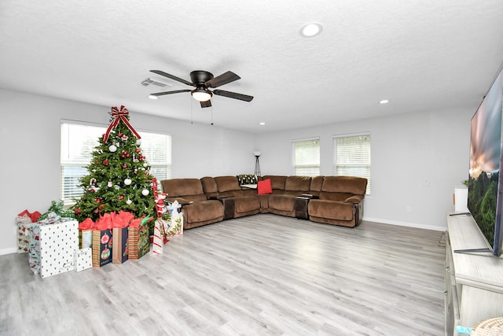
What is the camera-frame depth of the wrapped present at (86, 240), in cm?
267.2
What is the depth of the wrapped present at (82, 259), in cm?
256.8
